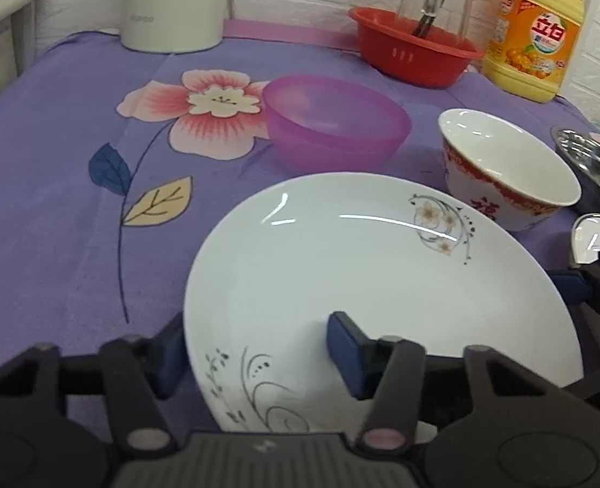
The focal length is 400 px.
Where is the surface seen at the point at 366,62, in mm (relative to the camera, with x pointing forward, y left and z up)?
(474, -88, 230)

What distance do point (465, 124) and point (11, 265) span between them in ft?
1.015

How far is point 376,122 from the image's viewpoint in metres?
0.280

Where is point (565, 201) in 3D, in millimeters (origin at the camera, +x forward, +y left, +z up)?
(220, -174, 25)

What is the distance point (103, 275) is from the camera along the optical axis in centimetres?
17.5

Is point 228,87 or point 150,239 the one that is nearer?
point 150,239

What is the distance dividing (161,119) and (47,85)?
0.145 metres

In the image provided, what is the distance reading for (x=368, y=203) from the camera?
206 mm

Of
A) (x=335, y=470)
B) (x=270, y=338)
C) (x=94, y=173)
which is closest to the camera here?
(x=335, y=470)

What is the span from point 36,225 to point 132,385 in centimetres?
16.0

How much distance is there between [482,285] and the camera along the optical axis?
194 millimetres

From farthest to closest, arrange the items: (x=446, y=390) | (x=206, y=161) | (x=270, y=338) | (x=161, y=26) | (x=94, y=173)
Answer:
(x=161, y=26)
(x=206, y=161)
(x=94, y=173)
(x=270, y=338)
(x=446, y=390)

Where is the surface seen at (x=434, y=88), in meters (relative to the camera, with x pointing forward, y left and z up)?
(0.464, -0.173, 0.194)

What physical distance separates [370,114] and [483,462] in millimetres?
266

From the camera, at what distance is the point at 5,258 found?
0.544 ft

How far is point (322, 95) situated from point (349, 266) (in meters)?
0.156

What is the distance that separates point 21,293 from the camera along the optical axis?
155mm

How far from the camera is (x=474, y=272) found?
0.198 meters

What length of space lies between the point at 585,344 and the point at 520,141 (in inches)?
6.43

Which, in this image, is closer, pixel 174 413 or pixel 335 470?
pixel 335 470

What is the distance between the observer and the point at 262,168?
26.0cm

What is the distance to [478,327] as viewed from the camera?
18.3 centimetres

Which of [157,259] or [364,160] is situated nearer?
[157,259]
